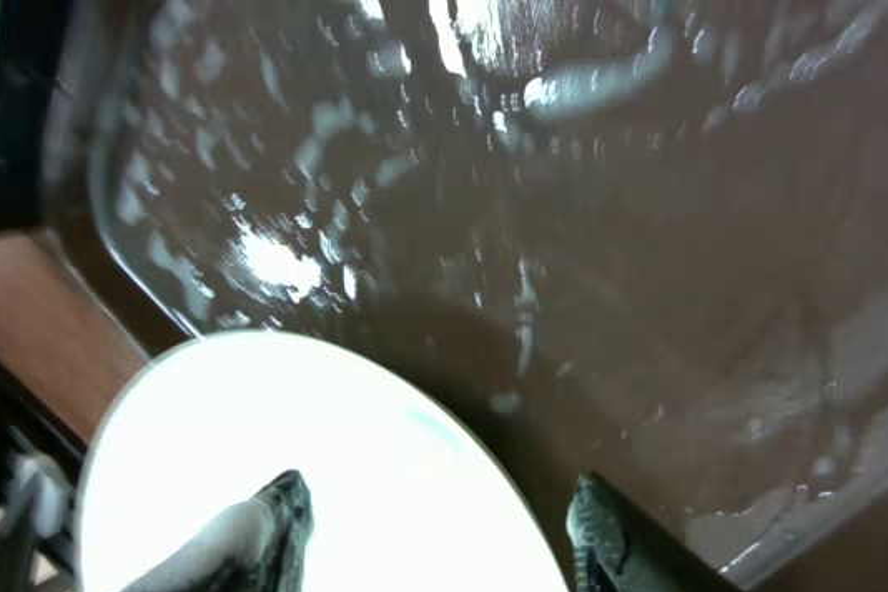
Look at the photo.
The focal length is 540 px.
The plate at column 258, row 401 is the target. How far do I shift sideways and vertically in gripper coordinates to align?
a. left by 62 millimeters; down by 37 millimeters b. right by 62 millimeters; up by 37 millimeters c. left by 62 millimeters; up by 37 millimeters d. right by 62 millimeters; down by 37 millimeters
a.
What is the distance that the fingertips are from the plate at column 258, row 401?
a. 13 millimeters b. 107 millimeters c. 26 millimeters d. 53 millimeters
b.
